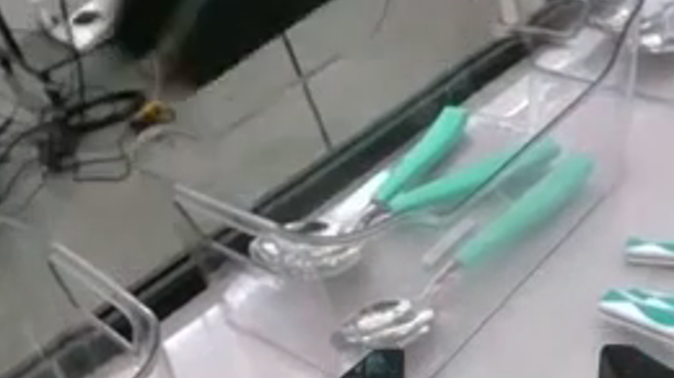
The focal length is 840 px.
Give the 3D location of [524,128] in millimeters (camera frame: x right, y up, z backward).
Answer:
(126, 40, -557)

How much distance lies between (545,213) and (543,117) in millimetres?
117

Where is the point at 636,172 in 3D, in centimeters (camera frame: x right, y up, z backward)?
(18.1, 1.0, -49.3)

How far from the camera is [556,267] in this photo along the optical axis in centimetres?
44.1

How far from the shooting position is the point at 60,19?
3172 millimetres

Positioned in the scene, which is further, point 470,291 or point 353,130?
point 353,130

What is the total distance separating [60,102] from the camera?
9.676 ft

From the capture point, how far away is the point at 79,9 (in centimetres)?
318.3

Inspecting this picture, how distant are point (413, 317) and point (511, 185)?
117 millimetres

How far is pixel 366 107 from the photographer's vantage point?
1.981 feet

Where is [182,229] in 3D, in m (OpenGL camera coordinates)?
(-0.095, -0.026, -0.534)

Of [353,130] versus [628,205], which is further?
[353,130]

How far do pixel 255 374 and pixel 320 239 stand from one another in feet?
0.287

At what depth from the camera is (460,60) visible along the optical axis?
639 mm

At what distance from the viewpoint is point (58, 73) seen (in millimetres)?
3115

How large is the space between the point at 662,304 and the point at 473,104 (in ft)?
0.803

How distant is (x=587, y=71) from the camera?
0.599 meters

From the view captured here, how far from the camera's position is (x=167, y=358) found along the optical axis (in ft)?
1.499

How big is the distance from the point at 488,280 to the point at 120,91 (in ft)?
8.660

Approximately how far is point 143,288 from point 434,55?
0.288m
